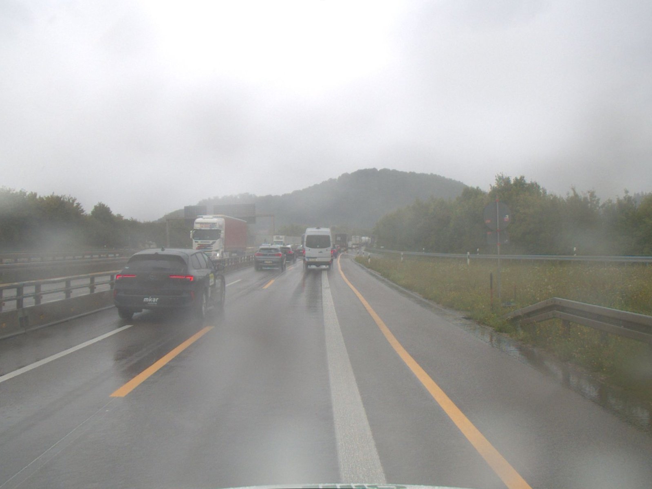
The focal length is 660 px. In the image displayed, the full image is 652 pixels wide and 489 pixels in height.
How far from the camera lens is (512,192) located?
65.7 meters

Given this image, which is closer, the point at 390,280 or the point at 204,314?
the point at 204,314

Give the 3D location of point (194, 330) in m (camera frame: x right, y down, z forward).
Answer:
(-2.52, 1.58, 12.63)

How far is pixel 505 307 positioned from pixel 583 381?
215 inches

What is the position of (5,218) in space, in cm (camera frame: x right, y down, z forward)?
(-3786, -290, 7723)

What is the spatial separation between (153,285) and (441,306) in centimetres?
883

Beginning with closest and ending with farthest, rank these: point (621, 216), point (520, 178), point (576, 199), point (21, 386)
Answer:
1. point (21, 386)
2. point (621, 216)
3. point (576, 199)
4. point (520, 178)

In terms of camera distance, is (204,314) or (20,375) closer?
(20,375)

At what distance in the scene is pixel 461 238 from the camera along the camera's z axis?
260ft

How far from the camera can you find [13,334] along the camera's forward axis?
10941 mm

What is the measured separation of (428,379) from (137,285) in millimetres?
6824

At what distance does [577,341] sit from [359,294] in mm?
12616

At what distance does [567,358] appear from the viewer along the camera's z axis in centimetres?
944

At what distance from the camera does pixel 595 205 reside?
5294cm

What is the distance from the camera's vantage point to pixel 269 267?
4083 centimetres

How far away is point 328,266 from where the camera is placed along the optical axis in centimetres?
4104

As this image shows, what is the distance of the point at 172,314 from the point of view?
498 inches

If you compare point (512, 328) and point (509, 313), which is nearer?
point (512, 328)

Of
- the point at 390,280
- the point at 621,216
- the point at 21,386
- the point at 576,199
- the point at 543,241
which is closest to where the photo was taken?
the point at 21,386

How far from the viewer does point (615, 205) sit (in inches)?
2018

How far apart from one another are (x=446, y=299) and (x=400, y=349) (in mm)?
8570

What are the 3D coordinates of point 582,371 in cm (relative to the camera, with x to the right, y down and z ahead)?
(342, 162, 884)

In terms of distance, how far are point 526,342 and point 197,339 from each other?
5603 millimetres
